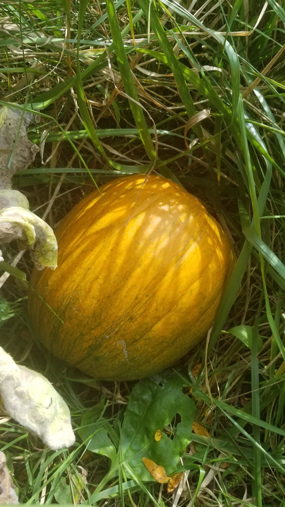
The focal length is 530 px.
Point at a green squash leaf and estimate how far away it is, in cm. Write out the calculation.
Pixel: (154, 418)
Endpoints: (142, 480), (168, 372)
Apparent span = √((168 - 142)² + (480 - 372)²) = 111 px
Physical span ≈ 13.1 cm
Depth = focal length × physical span / apparent span = 530 × 13.1 / 111 = 62.5 cm
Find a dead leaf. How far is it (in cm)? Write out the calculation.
Pixel: (194, 122)
Endpoints: (184, 140), (205, 109)
Apparent span = √((205 - 184)² + (140 - 109)²) = 37 px
Physical span ≈ 3.9 cm
Depth = focal length × physical span / apparent span = 530 × 3.9 / 37 = 55.9 cm
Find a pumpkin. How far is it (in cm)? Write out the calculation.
Pixel: (132, 279)
Endpoints: (66, 360), (196, 198)
Apparent span = √((196 - 66)² + (360 - 198)²) = 208 px
Physical span ≈ 22.3 cm
Depth = focal length × physical span / apparent span = 530 × 22.3 / 208 = 56.8 cm
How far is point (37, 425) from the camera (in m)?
0.499
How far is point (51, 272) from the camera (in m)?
0.592
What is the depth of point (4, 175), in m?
0.570
